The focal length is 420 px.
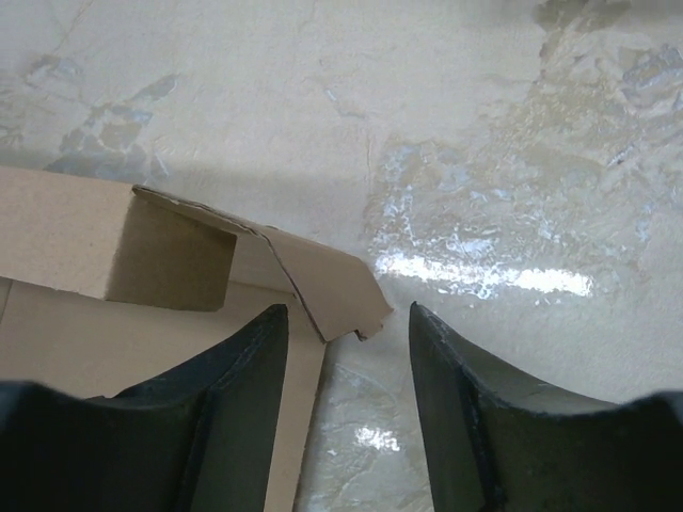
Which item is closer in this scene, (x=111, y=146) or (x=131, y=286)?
(x=131, y=286)

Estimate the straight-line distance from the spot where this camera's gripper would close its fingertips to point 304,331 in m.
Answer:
0.09

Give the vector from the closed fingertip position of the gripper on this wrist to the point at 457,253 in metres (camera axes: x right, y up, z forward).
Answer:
(0.058, 0.023, 0.070)

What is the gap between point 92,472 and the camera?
0.148 ft

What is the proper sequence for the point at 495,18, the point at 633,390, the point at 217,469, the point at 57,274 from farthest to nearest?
the point at 495,18 > the point at 633,390 > the point at 57,274 > the point at 217,469

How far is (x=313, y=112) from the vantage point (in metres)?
0.25

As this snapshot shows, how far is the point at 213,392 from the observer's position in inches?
2.94

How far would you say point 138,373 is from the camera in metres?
0.24

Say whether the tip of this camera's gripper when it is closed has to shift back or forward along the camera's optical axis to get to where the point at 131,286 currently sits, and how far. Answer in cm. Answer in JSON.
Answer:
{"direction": "back", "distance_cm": 4.2}

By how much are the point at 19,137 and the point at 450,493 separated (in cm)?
34.6

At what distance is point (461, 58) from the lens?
0.771 ft

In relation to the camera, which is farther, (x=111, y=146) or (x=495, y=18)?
(x=111, y=146)

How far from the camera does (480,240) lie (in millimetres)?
218

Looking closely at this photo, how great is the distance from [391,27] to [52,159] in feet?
0.78

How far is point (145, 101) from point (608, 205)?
0.28 metres

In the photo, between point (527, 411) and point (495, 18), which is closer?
point (527, 411)

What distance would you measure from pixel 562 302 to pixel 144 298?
0.19 metres

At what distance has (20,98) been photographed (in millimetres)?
292

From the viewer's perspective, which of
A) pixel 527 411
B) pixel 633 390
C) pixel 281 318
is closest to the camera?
pixel 527 411

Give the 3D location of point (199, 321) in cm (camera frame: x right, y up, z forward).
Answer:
(-8.7, -3.4, 24.1)

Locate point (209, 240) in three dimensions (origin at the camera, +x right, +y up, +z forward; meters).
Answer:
(-0.045, 0.007, 0.134)

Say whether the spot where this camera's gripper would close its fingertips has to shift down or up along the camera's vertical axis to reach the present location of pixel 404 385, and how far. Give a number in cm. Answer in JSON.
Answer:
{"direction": "down", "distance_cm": 4.5}

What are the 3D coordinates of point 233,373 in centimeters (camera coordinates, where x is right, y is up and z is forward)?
(-2.4, -2.3, 8.6)

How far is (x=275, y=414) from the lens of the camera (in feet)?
0.44

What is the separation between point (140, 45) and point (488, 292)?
27.4 cm

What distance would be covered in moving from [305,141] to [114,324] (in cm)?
15.9

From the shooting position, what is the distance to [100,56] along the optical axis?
0.28m
